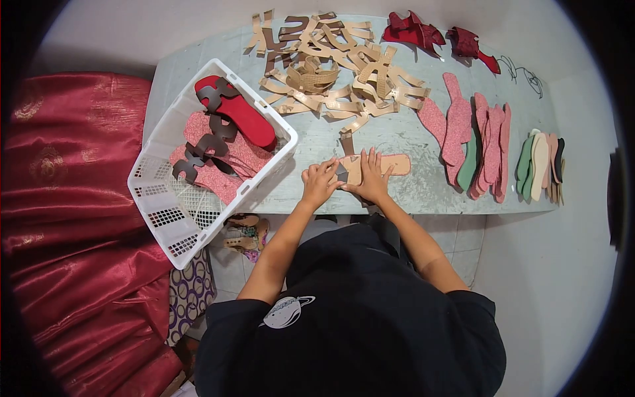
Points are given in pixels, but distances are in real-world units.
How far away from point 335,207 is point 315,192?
84 millimetres

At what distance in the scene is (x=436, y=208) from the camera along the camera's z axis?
52.0 cm

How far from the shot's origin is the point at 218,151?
420mm

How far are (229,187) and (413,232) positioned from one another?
465 mm

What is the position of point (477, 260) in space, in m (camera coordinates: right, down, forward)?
(1.324, 0.486, 1.175)

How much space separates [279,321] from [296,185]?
409 millimetres

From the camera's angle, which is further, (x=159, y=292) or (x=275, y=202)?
(x=159, y=292)

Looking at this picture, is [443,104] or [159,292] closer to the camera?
[443,104]

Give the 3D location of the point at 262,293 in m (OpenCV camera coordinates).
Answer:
(-0.076, 0.145, 0.284)

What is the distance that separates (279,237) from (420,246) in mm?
275

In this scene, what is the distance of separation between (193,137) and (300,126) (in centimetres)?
28.9

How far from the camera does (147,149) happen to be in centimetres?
43.8

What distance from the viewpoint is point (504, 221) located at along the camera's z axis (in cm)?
112.5

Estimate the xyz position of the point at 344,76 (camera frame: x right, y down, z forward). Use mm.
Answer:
(94, -361, 514)

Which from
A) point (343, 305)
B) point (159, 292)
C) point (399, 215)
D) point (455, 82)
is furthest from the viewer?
point (159, 292)

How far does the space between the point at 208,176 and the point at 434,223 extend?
4.444ft

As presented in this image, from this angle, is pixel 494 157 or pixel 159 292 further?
pixel 159 292

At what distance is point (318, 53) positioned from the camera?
47.9 cm

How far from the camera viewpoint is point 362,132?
0.531 m

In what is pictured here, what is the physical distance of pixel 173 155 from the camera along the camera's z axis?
44.8cm

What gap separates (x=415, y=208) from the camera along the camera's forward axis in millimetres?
528

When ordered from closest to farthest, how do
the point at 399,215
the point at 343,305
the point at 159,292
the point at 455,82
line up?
the point at 343,305 < the point at 399,215 < the point at 455,82 < the point at 159,292

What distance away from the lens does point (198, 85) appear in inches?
14.89
